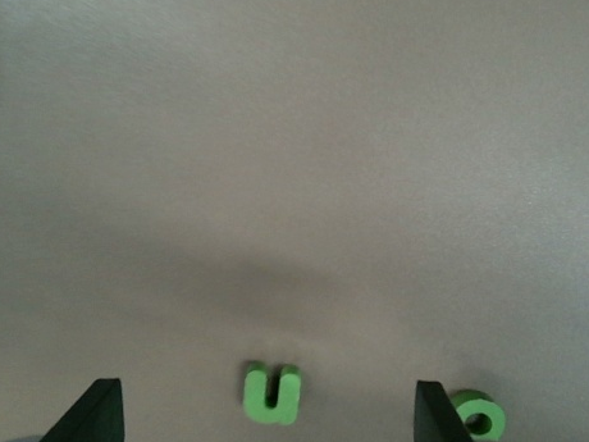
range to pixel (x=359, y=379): 0.217 metres
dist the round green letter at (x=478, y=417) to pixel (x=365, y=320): 0.068 metres
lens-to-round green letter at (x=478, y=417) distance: 0.218 metres
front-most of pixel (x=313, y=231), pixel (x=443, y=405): pixel (x=443, y=405)
